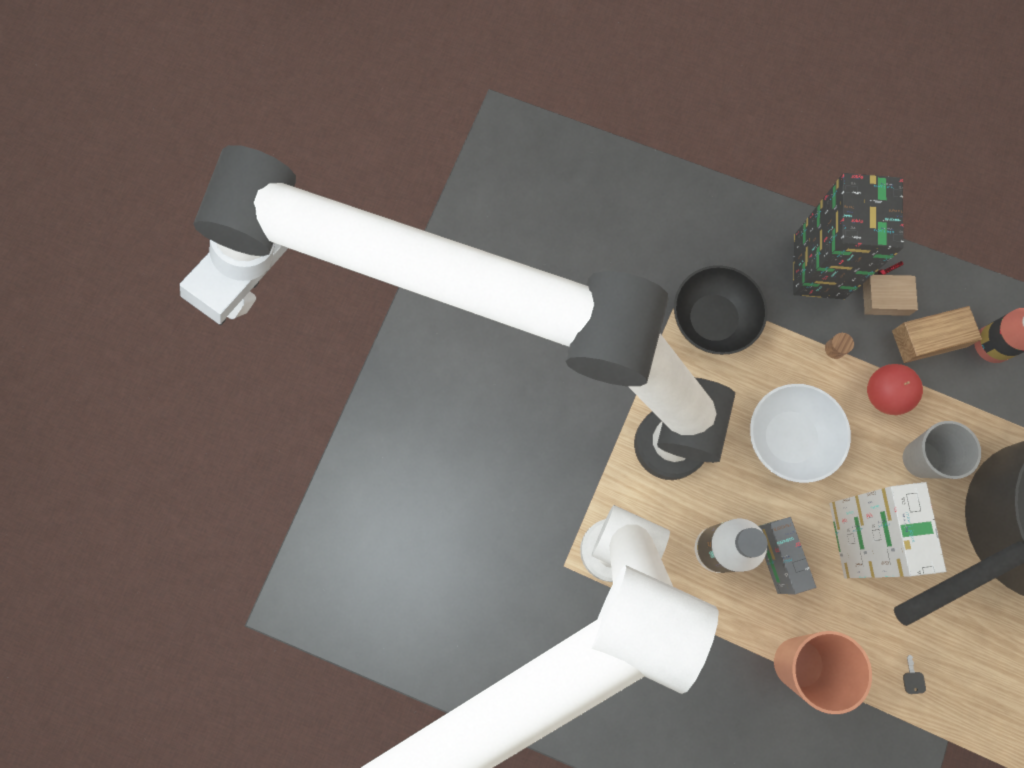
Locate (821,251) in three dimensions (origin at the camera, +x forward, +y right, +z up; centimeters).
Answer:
(102.8, 36.2, 15.5)

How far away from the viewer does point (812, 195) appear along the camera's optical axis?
1997 millimetres

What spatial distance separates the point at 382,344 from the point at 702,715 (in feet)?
1.927

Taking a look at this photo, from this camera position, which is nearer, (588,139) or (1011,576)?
(1011,576)

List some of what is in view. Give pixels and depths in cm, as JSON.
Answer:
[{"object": "bottle", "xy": [731, 546], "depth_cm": 92.5}, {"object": "key", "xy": [913, 679], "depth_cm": 101.9}]

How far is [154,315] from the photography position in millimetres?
1937

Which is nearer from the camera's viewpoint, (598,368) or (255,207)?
(598,368)

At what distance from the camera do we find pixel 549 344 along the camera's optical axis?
1.116 m

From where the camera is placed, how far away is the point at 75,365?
6.273 ft

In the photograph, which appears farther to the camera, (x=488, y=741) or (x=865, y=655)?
(x=865, y=655)

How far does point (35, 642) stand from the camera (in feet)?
5.844

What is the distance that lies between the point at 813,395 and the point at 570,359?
49.8 cm

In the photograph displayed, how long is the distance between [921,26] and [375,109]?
51.57 inches

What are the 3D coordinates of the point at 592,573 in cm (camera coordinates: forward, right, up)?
(102.3, 9.4, -22.0)

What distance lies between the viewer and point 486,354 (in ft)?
3.654

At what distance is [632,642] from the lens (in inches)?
20.03

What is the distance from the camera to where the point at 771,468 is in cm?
104.1

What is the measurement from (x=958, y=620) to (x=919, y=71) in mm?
1507
